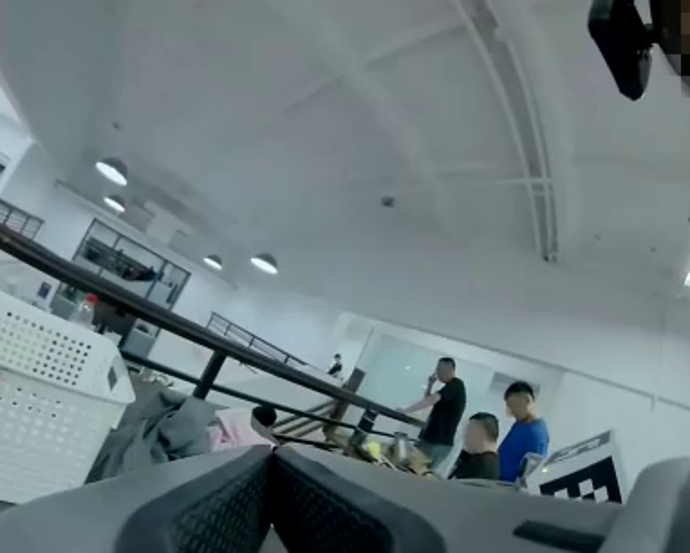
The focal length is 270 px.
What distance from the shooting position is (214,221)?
5.976 m

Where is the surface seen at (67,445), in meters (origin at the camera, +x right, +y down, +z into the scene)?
(-0.307, 0.191, 0.171)

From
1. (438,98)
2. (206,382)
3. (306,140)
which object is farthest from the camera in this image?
(306,140)

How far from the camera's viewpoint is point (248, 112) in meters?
3.252

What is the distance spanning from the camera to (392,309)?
455.1 centimetres

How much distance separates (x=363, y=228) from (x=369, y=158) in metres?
1.516

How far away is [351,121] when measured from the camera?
310.5cm

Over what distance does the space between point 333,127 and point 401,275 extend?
254.4cm

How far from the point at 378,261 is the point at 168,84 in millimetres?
4264

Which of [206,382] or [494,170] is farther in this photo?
[494,170]

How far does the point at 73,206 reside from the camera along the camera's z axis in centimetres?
443.3

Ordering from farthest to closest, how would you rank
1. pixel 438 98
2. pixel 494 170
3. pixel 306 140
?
pixel 306 140 > pixel 494 170 > pixel 438 98

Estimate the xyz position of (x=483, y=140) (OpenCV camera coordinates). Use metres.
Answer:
(1.465, -1.403, 2.741)

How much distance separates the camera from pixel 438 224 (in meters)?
4.221

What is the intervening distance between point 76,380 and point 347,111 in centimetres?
341.3

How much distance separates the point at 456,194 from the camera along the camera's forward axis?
3529 mm

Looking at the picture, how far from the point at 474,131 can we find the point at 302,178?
246.6cm

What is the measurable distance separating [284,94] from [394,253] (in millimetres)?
3003

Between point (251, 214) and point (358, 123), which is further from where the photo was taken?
point (251, 214)

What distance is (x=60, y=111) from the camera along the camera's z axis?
247.6 centimetres

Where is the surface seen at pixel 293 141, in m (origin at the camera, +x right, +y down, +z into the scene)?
(-0.626, -1.850, 3.570)

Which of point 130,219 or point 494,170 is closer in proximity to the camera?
point 494,170

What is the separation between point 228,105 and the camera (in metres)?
3.167
